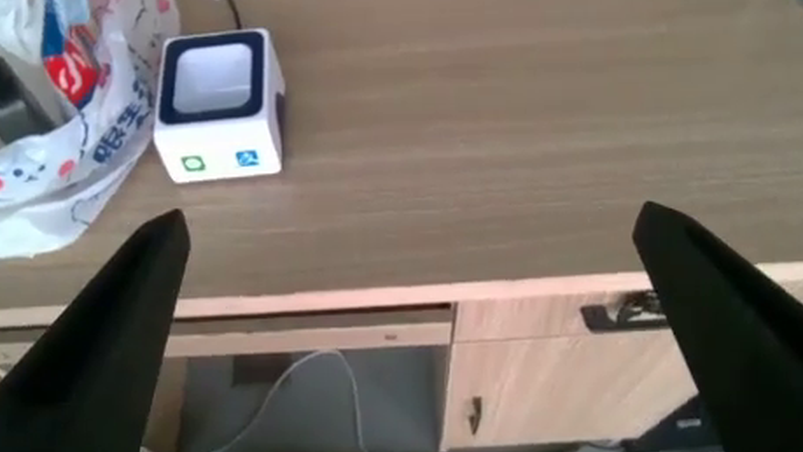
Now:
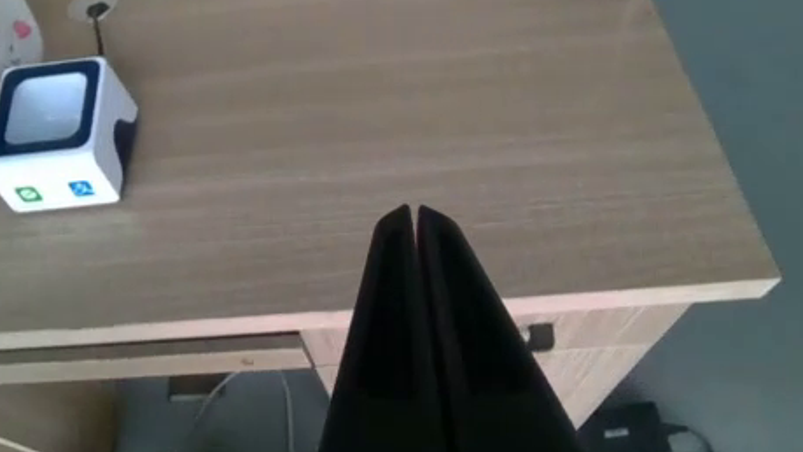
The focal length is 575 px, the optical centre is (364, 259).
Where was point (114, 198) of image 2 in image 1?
[276, 169]
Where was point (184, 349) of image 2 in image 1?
[335, 323]
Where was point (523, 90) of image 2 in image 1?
[672, 69]
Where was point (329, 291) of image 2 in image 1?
[509, 261]
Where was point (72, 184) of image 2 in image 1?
[239, 154]
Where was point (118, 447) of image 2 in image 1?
[185, 435]
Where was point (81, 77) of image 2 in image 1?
[244, 48]
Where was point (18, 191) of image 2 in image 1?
[183, 161]
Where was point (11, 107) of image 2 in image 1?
[176, 77]
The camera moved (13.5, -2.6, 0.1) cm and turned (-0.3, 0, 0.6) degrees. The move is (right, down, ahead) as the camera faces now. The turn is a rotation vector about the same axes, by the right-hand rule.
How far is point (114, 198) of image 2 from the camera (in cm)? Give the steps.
Match in image 1: (276, 169)
Lens distortion: small
With the camera's turn undone = (276, 169) rotated by (0.3, 0, -0.6) degrees = (275, 167)
Shift in x = 275 - 114 = 161 px
Pixels from centre = 275 - 364 = -89 px
Depth = (focal length * move right - pixels from centre * move ahead) / shift = (575 * 13.5 - (-89) * 0.1) / 161 = (7762.5 - (-8.9)) / 161 = 7771.4 / 161 = 48.3 cm
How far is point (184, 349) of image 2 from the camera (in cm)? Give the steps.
Match in image 1: (335, 323)
Lens distortion: small
With the camera's turn undone = (335, 323) rotated by (0.3, 0, -0.6) degrees = (336, 320)
Shift in x = 336 - 184 = 152 px
Pixels from centre = 336 - 364 = -28 px
Depth = (focal length * move right - pixels from centre * move ahead) / shift = (575 * 13.5 - (-28) * 0.1) / 152 = (7762.5 - (-2.8)) / 152 = 7765.3 / 152 = 51.1 cm
